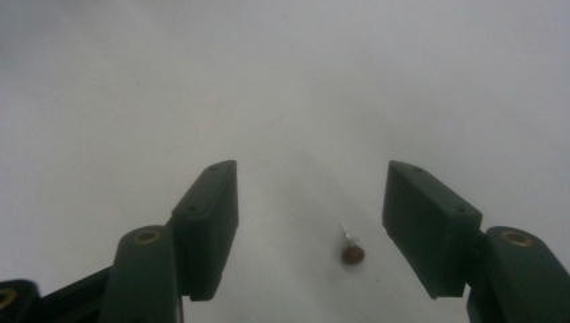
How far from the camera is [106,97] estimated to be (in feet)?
0.602

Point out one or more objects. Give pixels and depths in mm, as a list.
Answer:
- white desk (281, 81): 181 mm
- tiny brown bead (352, 255): 141 mm

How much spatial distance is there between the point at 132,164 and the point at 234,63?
0.288 ft

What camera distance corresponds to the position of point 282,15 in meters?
0.199

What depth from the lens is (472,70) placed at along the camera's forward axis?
0.178 metres

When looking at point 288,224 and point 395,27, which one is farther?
point 395,27

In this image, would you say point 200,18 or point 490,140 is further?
point 200,18

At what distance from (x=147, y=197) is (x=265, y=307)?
86mm

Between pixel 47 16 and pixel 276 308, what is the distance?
25.2cm

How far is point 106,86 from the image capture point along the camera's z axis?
18.6 cm

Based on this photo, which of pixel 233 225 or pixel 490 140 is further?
pixel 490 140

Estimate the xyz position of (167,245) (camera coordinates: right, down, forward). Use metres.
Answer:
(-0.025, 0.018, 0.064)

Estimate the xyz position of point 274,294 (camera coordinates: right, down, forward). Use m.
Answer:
(-0.004, 0.064, 0.142)

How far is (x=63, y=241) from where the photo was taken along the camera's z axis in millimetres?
155

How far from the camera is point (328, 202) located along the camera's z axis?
155 millimetres

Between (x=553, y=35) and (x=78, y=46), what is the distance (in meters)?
0.311

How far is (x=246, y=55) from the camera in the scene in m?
0.189

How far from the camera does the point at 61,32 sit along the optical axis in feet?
0.669
